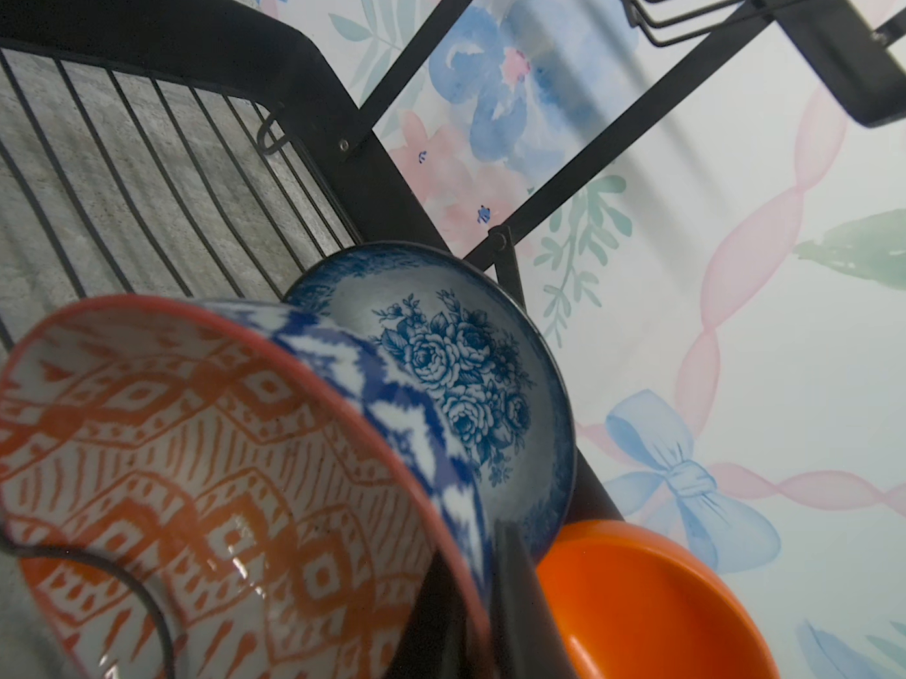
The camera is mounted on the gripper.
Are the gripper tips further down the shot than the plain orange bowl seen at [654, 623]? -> No.
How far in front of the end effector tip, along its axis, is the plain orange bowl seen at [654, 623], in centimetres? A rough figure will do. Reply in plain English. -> The approach-axis offset between the TCP and the plain orange bowl seen at [654, 623] is 4 cm.
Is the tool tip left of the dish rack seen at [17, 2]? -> no
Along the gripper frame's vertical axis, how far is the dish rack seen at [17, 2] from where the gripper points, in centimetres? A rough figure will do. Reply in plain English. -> The TCP, moving up or down in the end effector's frame to center on the dish rack seen at [17, 2], needs to go 11 cm up.
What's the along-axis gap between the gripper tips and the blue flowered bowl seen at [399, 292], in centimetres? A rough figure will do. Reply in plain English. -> Along where the gripper points, the separation between its tips and the blue flowered bowl seen at [399, 292] is 9 cm.
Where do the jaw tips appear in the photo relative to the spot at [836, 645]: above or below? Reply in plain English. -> In the photo, the jaw tips are above the spot at [836, 645].
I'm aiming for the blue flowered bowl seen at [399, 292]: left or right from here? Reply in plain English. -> In this image, the blue flowered bowl seen at [399, 292] sits on the gripper's left.
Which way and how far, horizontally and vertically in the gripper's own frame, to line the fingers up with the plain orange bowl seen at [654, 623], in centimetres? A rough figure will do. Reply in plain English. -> Aligning the claw with the plain orange bowl seen at [654, 623] in gripper coordinates takes 8 cm to the right and 11 cm down.
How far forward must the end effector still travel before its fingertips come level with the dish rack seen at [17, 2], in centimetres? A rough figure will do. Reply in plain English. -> Along the tool axis, the dish rack seen at [17, 2] sits beyond the tool tip by 12 cm.
